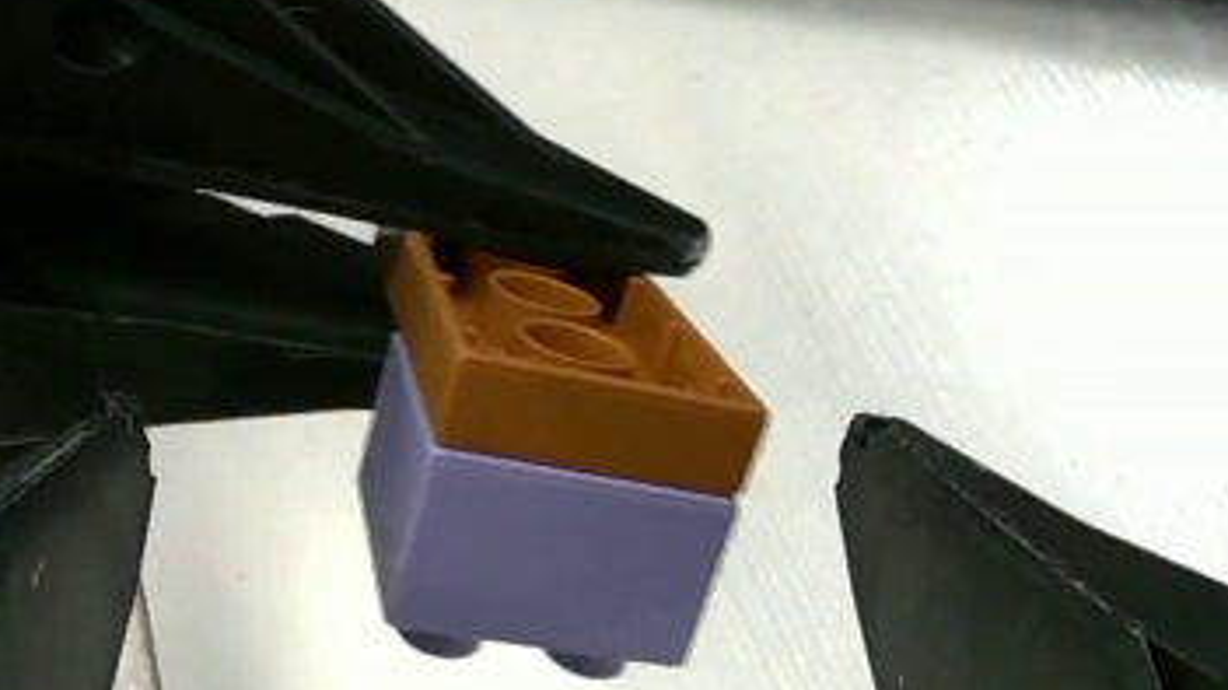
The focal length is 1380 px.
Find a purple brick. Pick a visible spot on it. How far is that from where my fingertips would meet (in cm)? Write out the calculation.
Where the fingertips would meet: pixel (488, 443), depth ≈ 14.9 cm
Purple brick: pixel (582, 569), depth ≈ 13.1 cm
Ahead = object depth - fingertip depth = 13.1 - 14.9 = -1.8 cm
Right of the fingertips ≈ 0.9 cm
Down from the fingertips ≈ 1.0 cm
Straight-line distance = sqrt(ahead^2 + right^2 + down^2) = sqrt((-1.8)^2 + 0.9^2 + 1.0^2) = 2.2 cm
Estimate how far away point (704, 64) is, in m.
0.504
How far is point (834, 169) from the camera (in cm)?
46.7
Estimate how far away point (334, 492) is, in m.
0.498
